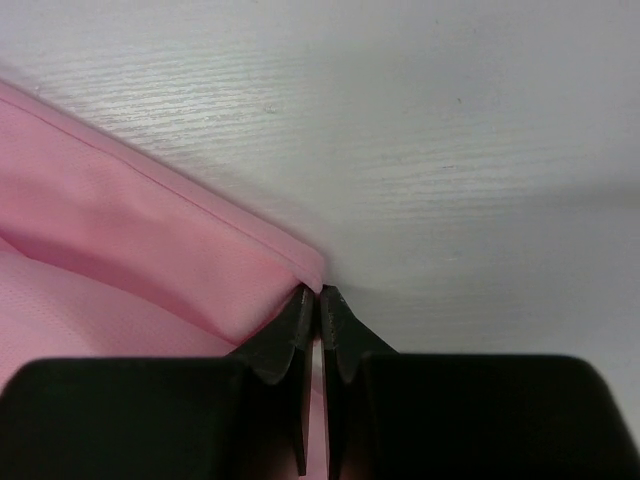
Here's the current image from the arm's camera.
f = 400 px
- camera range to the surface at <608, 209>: 145 mm
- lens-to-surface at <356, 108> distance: 142 mm
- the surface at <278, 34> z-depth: 140 mm
